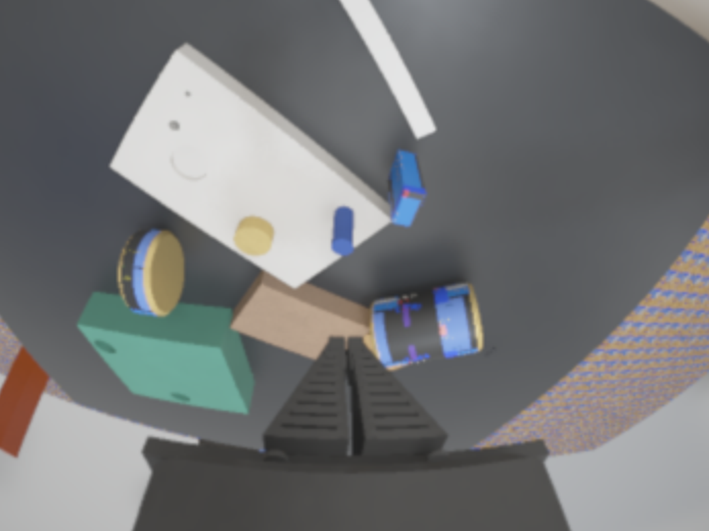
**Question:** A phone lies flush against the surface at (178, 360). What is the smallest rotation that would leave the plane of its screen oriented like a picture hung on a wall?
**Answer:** 90°

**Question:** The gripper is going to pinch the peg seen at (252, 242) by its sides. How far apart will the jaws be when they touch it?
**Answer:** 34 mm

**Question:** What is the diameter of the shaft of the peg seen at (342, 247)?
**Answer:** 17 mm

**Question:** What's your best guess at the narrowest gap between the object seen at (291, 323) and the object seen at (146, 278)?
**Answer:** 70 mm

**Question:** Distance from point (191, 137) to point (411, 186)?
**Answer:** 170 mm

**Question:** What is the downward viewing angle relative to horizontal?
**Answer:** 43°

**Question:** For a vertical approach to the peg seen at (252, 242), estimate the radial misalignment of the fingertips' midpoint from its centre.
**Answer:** 144 mm

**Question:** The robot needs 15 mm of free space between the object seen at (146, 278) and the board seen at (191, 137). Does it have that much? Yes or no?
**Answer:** yes

